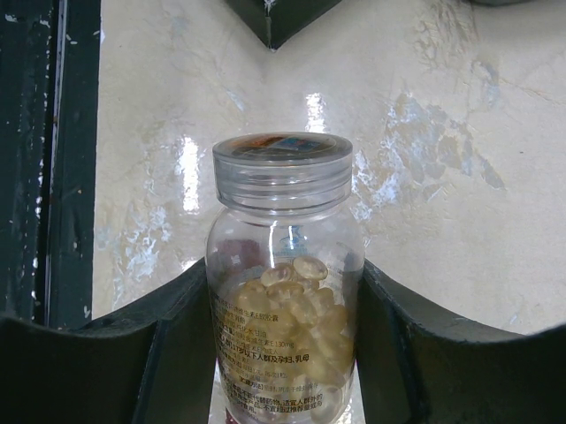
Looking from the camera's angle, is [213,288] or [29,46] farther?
[29,46]

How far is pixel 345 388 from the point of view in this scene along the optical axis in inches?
4.70

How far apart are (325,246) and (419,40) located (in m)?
0.30

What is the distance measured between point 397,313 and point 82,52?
0.35 metres

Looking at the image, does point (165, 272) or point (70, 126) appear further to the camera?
point (70, 126)

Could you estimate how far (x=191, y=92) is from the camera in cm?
30.0

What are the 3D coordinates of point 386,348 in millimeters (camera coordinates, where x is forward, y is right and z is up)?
(90, 25, -34)

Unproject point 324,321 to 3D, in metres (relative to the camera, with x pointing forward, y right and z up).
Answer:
(0.101, 0.010, -0.030)

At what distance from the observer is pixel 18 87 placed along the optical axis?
0.29 metres

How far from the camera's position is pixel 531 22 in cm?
32.3

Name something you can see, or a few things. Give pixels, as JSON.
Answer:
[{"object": "small clear bottle", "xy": [285, 292]}, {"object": "clear cap", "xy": [281, 164]}]

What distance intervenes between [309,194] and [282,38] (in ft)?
0.86

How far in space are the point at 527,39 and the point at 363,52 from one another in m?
0.16

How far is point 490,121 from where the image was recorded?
0.30 m

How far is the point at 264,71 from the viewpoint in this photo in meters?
0.30

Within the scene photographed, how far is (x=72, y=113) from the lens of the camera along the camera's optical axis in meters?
0.29

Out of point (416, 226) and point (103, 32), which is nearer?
point (416, 226)

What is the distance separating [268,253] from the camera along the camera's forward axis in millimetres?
95
